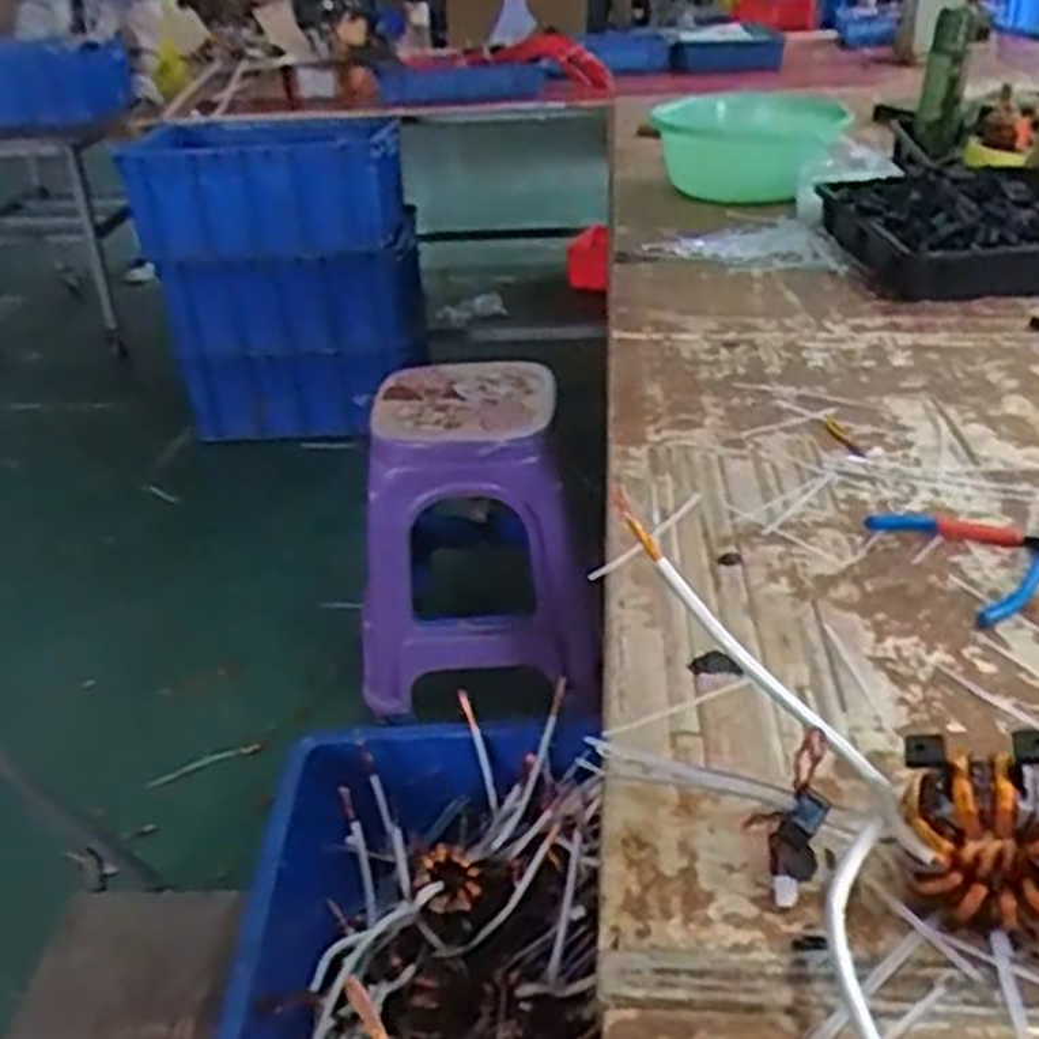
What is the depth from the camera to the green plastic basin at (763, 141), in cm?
171.7
